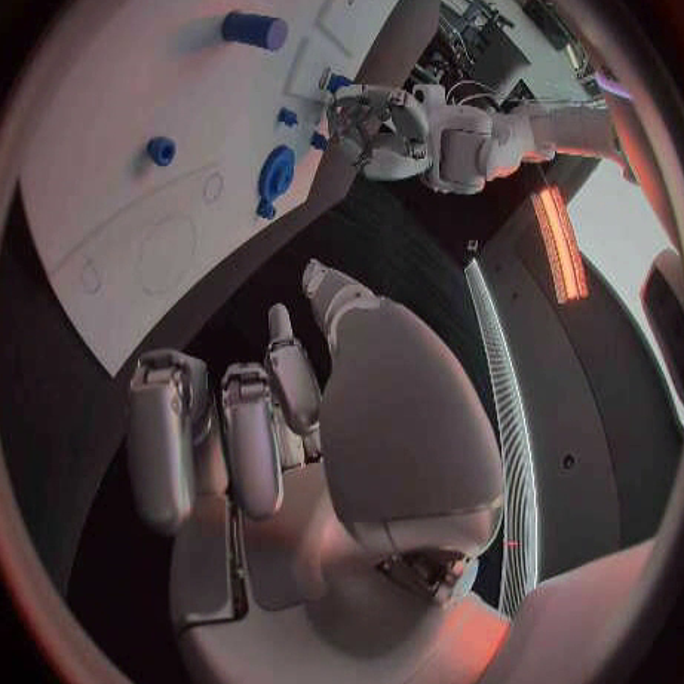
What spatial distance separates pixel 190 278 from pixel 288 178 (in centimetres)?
15.4

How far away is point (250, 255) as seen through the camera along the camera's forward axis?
296mm

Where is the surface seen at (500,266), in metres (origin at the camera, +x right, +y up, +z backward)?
(1.922, 0.737, -1.917)

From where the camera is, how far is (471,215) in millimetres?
2163

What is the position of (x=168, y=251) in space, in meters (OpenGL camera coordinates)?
(-0.146, 0.062, -0.124)

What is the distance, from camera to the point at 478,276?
212.0 centimetres

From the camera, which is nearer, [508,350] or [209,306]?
[209,306]

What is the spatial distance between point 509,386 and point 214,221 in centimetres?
187.6

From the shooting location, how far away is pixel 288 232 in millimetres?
403

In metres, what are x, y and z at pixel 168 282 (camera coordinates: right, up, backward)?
(-0.161, 0.045, -0.141)

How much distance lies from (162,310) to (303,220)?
14.86 inches

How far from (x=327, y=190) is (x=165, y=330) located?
1.506 feet

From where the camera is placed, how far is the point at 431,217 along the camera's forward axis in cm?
226.0

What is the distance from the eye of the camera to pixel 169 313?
0.17 m

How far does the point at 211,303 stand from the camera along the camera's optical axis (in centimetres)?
25.3

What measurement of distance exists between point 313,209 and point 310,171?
0.17 m

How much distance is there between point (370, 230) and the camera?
1.56 m

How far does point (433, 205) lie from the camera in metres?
2.19

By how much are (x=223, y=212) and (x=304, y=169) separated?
180 mm
